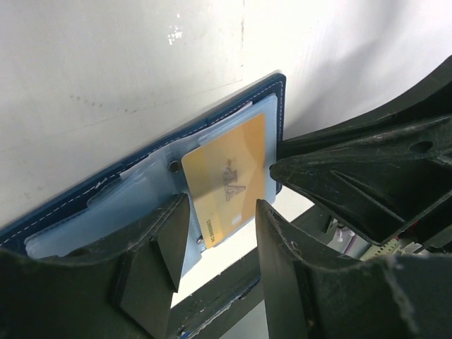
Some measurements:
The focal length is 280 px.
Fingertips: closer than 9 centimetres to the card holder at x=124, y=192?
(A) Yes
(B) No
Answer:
A
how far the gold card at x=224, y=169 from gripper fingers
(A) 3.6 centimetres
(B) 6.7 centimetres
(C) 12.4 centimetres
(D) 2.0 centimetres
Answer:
D
